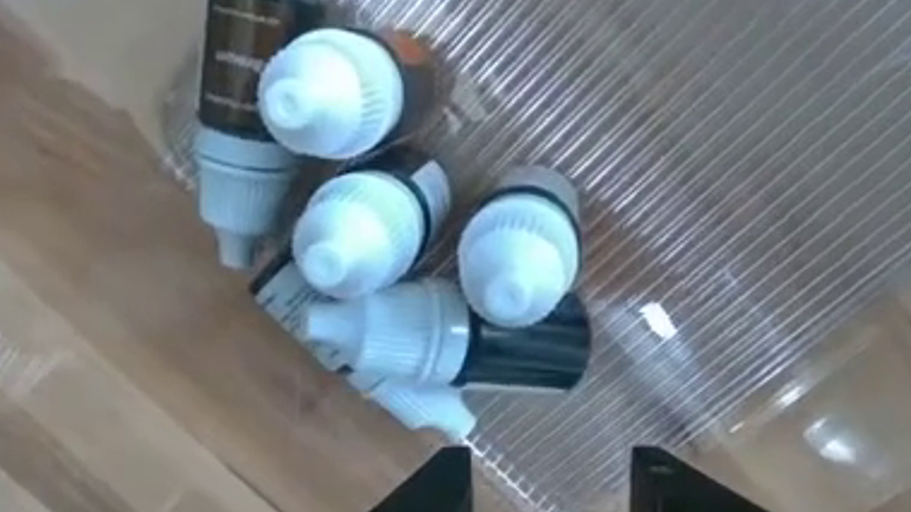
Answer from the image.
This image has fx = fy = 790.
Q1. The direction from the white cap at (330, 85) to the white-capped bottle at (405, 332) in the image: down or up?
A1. down

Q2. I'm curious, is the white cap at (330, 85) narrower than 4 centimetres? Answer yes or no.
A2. yes

